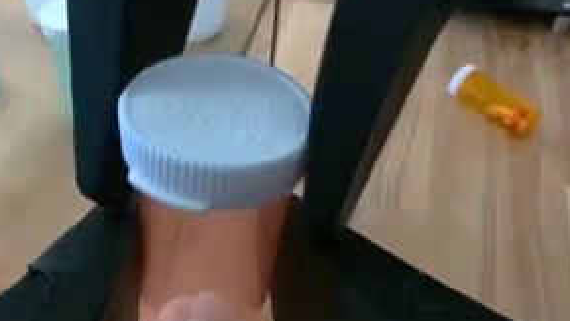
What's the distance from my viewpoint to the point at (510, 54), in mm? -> Looks like 579 millimetres.
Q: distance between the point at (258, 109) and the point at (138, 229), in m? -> approx 0.024 metres
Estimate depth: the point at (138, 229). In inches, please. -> Close to 3.5 inches.
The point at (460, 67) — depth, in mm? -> It's roughly 562 millimetres from the lens.
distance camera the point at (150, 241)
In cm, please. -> Around 9.0 centimetres.
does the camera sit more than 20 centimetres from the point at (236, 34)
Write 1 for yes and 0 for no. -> 1
